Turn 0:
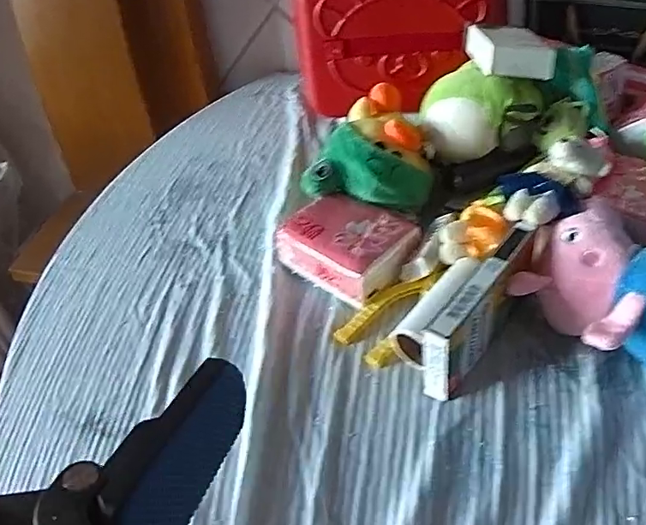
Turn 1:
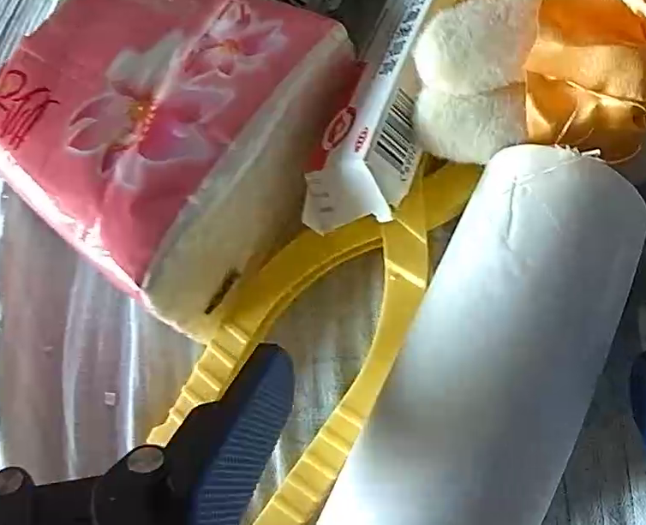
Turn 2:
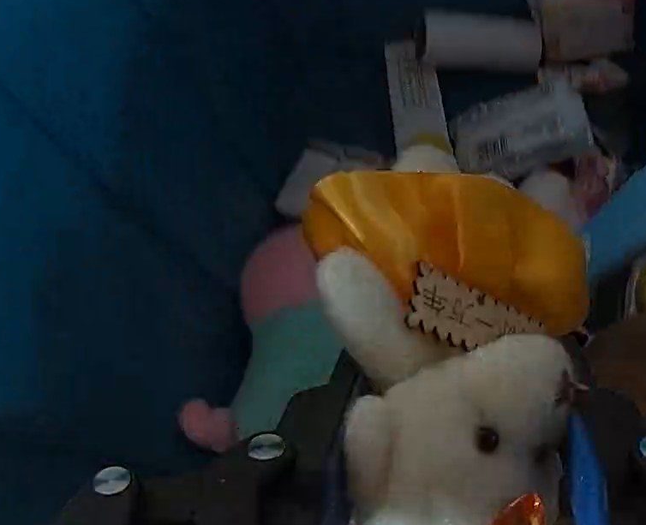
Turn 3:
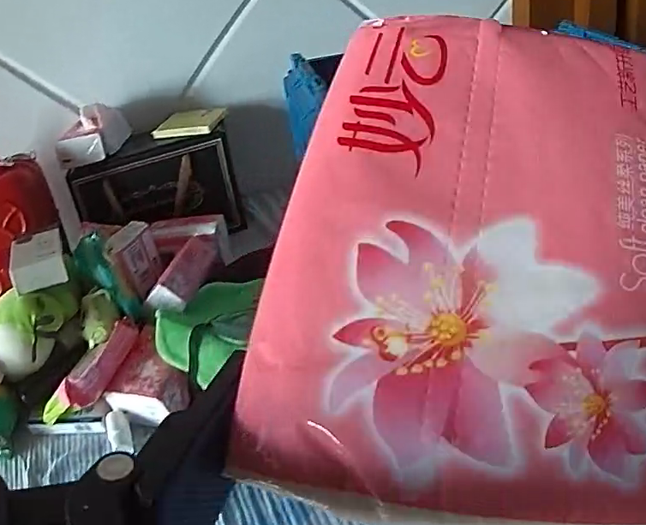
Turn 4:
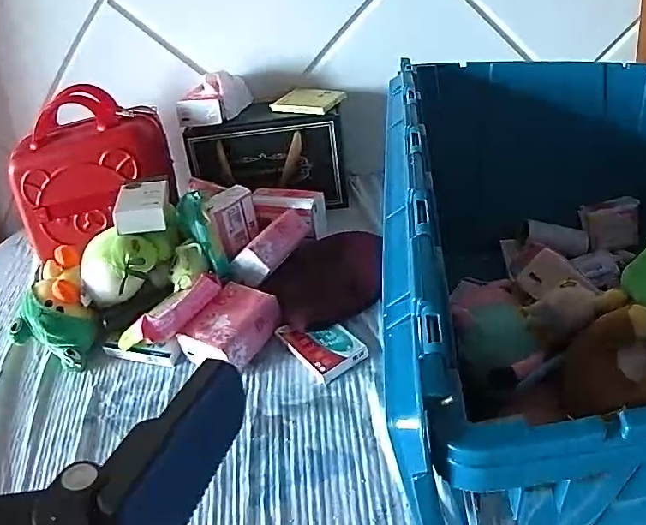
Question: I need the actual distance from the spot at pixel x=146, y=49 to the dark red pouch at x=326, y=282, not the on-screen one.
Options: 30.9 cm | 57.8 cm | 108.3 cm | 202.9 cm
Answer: 57.8 cm

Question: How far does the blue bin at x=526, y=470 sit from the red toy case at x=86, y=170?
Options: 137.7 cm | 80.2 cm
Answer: 80.2 cm

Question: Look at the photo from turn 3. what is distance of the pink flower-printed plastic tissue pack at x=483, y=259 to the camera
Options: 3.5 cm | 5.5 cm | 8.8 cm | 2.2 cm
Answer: 8.8 cm

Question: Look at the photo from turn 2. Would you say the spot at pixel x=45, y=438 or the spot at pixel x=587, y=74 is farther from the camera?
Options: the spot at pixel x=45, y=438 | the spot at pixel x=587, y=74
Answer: the spot at pixel x=587, y=74

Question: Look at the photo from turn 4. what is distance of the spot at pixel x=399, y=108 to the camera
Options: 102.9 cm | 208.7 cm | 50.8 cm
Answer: 50.8 cm

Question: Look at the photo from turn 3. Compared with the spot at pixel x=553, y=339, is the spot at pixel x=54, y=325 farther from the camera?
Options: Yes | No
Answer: Yes

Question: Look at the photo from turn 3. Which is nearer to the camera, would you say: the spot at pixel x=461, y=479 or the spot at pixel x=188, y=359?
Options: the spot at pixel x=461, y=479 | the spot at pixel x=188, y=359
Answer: the spot at pixel x=461, y=479

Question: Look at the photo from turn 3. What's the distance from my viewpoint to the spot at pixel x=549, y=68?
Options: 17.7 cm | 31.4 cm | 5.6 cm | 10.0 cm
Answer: 10.0 cm

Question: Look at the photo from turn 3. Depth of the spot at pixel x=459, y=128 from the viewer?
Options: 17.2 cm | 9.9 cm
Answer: 9.9 cm

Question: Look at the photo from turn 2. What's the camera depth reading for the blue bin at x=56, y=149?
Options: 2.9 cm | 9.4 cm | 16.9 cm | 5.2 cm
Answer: 16.9 cm

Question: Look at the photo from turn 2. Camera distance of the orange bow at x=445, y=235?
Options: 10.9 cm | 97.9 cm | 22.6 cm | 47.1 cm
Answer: 10.9 cm

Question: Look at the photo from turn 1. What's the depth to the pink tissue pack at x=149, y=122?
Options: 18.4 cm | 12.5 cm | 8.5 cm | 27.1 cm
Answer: 12.5 cm

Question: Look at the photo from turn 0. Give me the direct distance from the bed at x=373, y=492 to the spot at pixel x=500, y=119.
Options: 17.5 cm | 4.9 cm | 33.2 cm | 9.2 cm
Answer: 33.2 cm

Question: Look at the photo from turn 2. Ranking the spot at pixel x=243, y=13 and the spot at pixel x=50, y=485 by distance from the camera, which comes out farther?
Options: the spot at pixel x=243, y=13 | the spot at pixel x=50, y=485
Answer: the spot at pixel x=243, y=13

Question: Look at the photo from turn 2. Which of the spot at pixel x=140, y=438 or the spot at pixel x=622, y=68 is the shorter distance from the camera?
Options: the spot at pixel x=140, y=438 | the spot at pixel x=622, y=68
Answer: the spot at pixel x=140, y=438

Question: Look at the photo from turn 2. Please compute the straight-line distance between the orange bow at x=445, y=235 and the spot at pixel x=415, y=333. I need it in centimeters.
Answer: 2.3 cm

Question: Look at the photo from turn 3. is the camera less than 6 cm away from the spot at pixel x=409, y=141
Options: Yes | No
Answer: No

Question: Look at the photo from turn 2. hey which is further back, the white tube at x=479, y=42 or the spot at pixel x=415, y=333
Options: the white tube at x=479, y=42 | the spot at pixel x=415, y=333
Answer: the white tube at x=479, y=42

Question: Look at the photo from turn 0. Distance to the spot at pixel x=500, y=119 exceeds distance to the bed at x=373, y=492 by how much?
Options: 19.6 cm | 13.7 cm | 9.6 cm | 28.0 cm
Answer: 9.6 cm

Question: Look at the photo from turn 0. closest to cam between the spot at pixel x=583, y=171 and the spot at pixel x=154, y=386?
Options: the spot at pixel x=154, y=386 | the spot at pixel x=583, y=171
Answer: the spot at pixel x=583, y=171

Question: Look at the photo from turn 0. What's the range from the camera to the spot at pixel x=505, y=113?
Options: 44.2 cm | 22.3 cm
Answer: 44.2 cm

